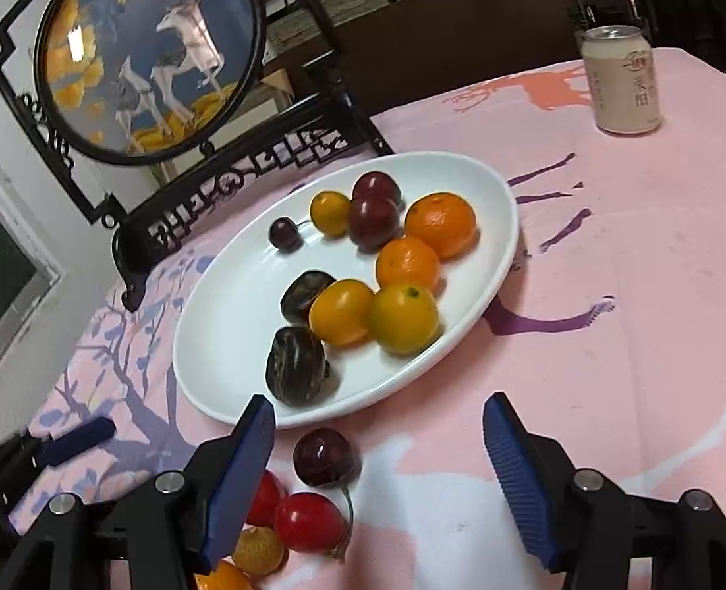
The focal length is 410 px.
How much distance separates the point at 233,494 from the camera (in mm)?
83

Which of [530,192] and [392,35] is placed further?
[392,35]

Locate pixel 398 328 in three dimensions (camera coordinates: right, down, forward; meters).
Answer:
(0.017, 0.016, 0.192)

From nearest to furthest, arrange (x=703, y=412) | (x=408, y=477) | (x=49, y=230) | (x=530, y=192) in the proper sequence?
(x=703, y=412) → (x=408, y=477) → (x=530, y=192) → (x=49, y=230)

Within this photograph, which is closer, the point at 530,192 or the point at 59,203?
the point at 530,192

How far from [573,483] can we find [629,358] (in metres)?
0.112

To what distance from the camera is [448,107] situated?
0.473 m

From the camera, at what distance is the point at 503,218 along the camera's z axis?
223 millimetres

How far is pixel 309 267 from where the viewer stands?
0.322m

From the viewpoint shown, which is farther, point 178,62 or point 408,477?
point 178,62

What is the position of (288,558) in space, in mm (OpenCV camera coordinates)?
(-37, 124, 161)

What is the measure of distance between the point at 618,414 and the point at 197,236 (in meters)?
0.526

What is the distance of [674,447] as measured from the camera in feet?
0.376

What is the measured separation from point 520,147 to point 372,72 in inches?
34.14

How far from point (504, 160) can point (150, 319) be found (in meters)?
0.405

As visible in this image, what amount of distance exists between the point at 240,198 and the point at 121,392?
0.322m

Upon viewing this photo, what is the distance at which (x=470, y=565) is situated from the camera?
0.414 ft

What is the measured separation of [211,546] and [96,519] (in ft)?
0.100

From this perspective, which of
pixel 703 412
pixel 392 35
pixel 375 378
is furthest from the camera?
pixel 392 35

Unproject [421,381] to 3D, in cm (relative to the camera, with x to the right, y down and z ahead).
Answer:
(3.0, 4.5, 20.4)

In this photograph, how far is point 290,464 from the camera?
20.0 centimetres

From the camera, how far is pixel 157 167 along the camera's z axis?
1.382 m

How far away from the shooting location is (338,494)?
0.579 ft
